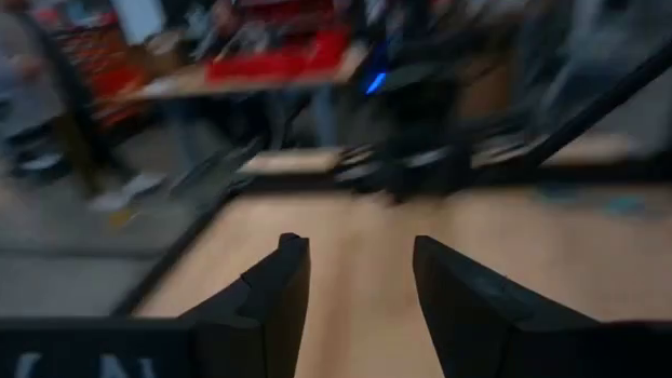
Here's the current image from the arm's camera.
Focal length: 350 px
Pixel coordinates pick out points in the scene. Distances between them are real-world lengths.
### How far would I have to move to get from pixel 435,275 to pixel 485,215 in a straight line? Roughly is fine.
The distance is about 46 cm.

### Say how far pixel 10,188 is from pixel 442,65. Roughly is fine.
My estimate is 416 cm.

### Who is nearer to the camera, pixel 435,275 or pixel 160,259?
Pixel 435,275.

### How much further from the lens than pixel 228,311 is pixel 10,188? Roughly is fine.
by 310 cm

### What's the camera's distance to pixel 485,215? Roughly is fine.
Around 51 cm.

### Tell me the distance from the camera to pixel 204,294. Roughly is fine.
Pixel 204,294 sits about 45 cm away.

### Please give distance of pixel 228,311 from pixel 204,294. Roughly is fine.
Looks like 43 cm.

